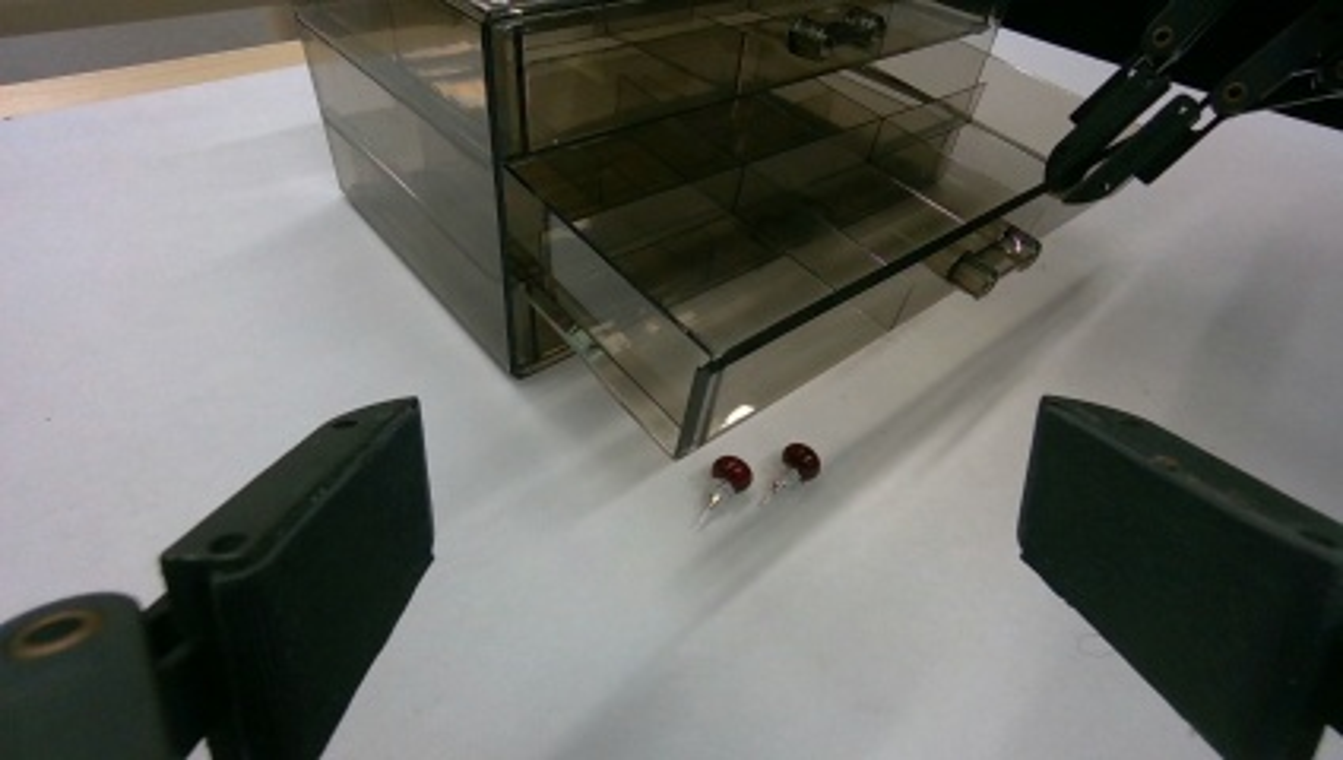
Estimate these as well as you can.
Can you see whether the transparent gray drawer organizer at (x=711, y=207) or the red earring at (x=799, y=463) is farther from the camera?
transparent gray drawer organizer
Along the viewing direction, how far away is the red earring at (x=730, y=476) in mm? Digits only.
183
